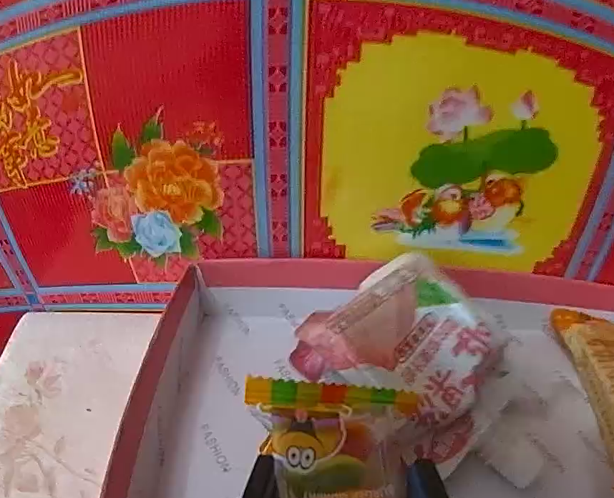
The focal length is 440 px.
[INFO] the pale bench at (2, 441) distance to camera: 14.4 centimetres.
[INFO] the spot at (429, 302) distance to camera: 16.1 centimetres.
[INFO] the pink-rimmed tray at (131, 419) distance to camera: 12.7 centimetres.
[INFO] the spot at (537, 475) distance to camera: 13.2 centimetres.
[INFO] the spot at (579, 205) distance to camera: 16.5 centimetres.
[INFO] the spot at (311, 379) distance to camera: 14.0 centimetres.
